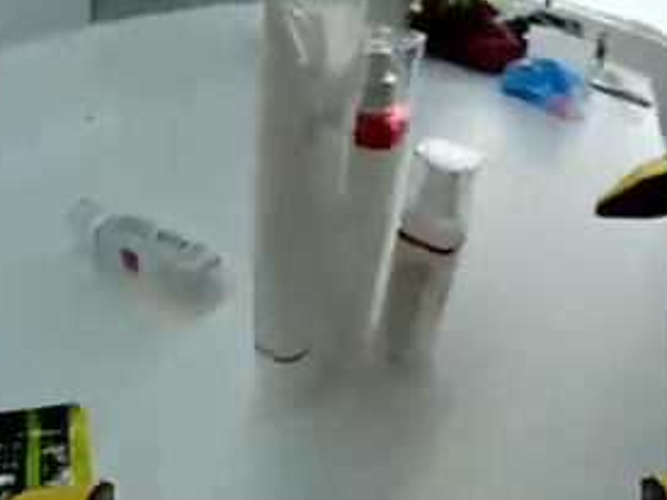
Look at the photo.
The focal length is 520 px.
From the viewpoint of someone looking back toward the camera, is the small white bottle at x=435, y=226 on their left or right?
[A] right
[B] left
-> B
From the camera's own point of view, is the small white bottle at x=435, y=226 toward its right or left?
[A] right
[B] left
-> A
